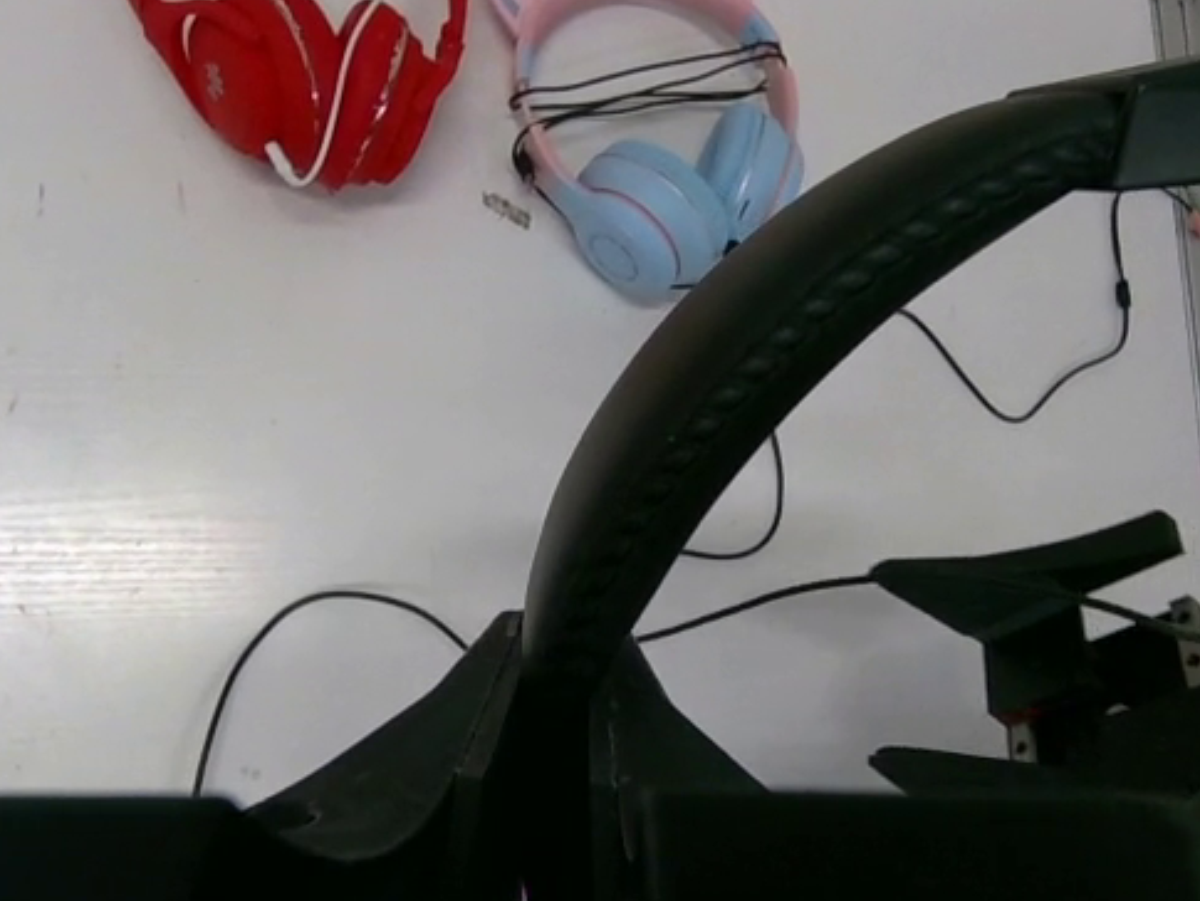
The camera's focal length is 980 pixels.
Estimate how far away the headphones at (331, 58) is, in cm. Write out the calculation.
True size ≈ 14.4 cm
Opposite edges: (164, 58), (458, 58)
Size in the image = 458 - 164 = 294 px
Distance from the camera = focal length · true size / size in the image = 980 · 14.4 / 294 = 48.0 cm
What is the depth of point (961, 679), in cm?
65.1
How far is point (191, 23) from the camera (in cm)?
45.0
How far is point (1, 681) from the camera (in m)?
0.450
